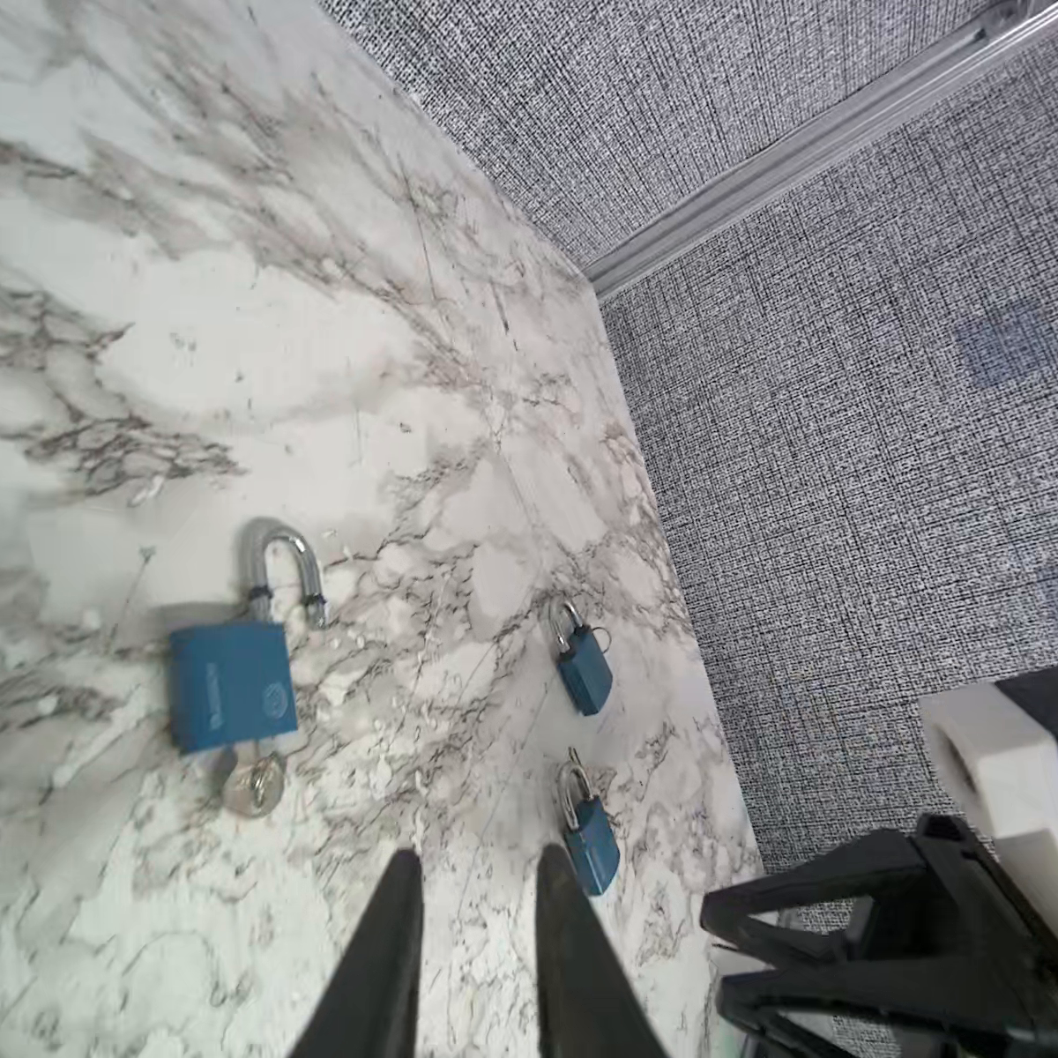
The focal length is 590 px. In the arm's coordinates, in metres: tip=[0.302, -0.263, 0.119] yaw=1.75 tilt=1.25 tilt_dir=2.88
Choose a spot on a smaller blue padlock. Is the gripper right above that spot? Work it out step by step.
Smaller blue padlock: pixel (589, 835)
Spot straight below the gripper: (472, 884)
Gap right in the image ≈ 0.237 m
Gap up in the image ≈ 0.040 m
Image right, in the arm's axes = (cos(yaw), sin(yaw)) = (cos(1.75), sin(1.75)) = (-0.178, 0.984)
Image up, in the arm's axes = (-sin(yaw), cos(yaw)) = (-0.984, -0.178)
Move = gap right × image right + gap up × image up = 0.237 × (-0.178, 0.984) + 0.040 × (-0.984, -0.178) = (-0.082, 0.226) m
New position = tip + move = (0.302, -0.263) + (-0.082, 0.226) = (0.220, -0.037) m
Length of the move = √((-0.082)² + 0.226²) = 0.240 m
Lined up (within 0.02 m)? 0.240 ≥ 0.02, so no
